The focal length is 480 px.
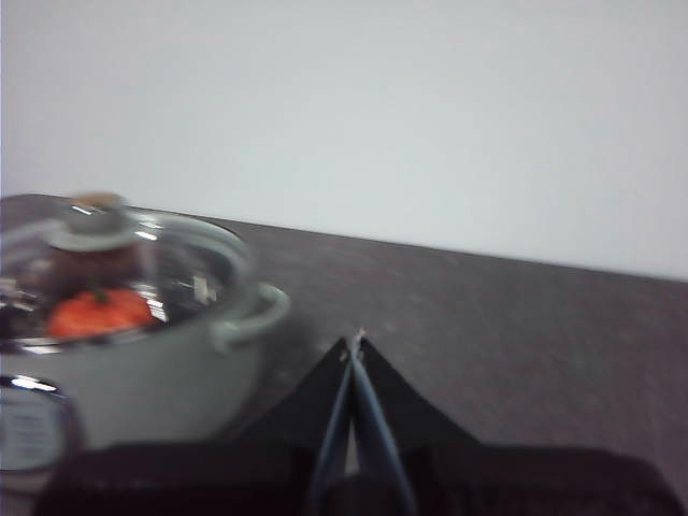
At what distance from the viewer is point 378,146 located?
78.8 centimetres

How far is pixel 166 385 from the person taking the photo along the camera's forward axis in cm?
32.8

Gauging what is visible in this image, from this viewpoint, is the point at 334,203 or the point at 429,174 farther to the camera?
the point at 334,203

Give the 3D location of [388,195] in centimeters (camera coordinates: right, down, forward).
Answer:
(6.1, -10.4, 82.0)

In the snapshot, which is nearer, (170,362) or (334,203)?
(170,362)

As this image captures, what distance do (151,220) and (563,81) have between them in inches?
22.22

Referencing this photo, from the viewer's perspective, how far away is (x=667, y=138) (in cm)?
66.4

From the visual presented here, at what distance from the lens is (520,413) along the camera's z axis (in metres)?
0.450

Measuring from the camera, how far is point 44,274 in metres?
0.458

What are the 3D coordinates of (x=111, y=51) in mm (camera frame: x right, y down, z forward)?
(-404, -344, 815)

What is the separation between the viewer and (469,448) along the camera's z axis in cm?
5.8

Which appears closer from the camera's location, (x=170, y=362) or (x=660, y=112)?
(x=170, y=362)

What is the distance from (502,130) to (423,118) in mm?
120

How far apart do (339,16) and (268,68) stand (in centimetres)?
14.0

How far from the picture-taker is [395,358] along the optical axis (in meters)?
0.523

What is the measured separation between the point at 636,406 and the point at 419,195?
0.449 metres

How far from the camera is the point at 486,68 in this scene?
2.272 feet

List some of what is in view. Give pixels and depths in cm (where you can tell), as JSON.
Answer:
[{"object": "pot", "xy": [141, 376], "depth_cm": 31.5}, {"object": "orange pumpkin", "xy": [100, 310], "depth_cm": 39.6}, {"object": "lid", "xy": [130, 259]}]
